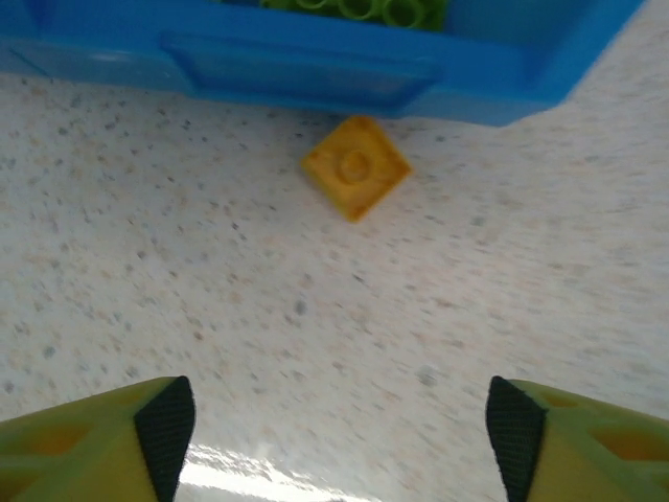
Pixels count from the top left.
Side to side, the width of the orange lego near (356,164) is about 32 mm.
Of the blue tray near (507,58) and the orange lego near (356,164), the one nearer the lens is the blue tray.
